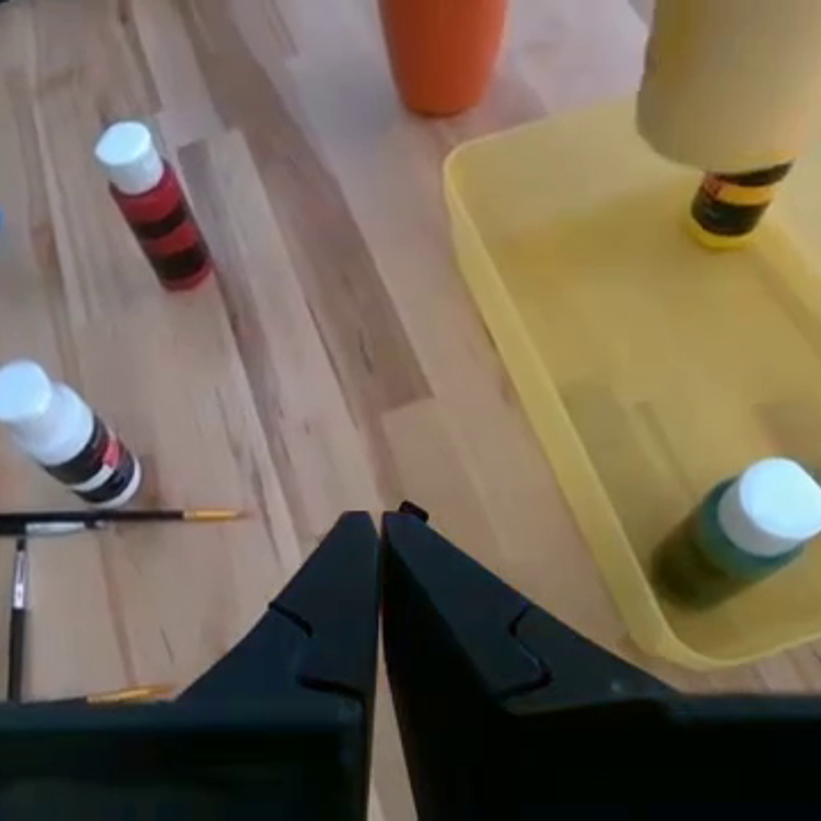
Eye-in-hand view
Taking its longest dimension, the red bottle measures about 10 cm.
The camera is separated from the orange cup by 40 cm.
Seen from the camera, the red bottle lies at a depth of 36 cm.
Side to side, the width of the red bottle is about 3 cm.
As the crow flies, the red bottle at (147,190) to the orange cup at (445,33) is 18 cm.
